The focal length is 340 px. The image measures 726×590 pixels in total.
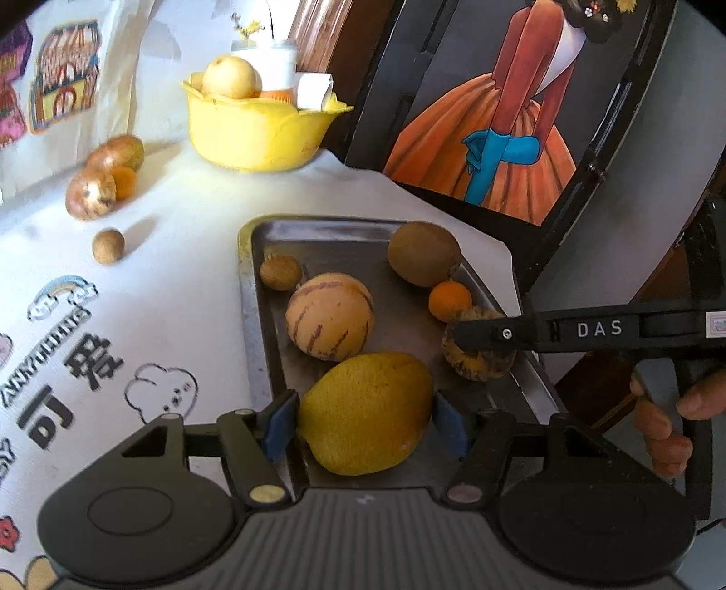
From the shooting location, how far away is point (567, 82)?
60.5cm

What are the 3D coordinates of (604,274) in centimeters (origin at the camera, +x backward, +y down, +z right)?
(-101.8, -14.8, 88.8)

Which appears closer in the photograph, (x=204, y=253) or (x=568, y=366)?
(x=204, y=253)

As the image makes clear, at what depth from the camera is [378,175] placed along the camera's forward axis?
47.3cm

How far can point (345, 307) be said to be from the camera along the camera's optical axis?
17.9 centimetres

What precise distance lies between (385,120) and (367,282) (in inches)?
21.05

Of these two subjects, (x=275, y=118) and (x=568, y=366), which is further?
(x=568, y=366)

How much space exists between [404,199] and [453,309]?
24.7 cm

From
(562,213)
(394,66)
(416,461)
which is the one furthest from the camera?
(562,213)

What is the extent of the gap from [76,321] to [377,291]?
8.75 inches

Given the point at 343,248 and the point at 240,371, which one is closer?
the point at 240,371

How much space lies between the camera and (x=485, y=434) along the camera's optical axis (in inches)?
3.36

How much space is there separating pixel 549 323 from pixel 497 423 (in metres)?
0.067

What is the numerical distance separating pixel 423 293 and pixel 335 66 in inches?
15.29

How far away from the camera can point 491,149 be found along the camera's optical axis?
0.736m

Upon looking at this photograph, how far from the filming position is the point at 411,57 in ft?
1.753

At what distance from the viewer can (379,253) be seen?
306 millimetres

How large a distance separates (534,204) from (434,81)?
0.515m

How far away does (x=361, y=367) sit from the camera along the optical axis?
135 mm

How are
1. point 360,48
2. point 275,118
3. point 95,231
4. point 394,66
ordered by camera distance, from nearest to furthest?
1. point 95,231
2. point 275,118
3. point 360,48
4. point 394,66

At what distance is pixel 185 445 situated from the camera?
74 millimetres

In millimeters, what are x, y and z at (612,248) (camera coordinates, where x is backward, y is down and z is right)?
(-994, -246, 925)

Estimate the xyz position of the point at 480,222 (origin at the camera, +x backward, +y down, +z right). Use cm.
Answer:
(-90.8, -26.5, 33.1)
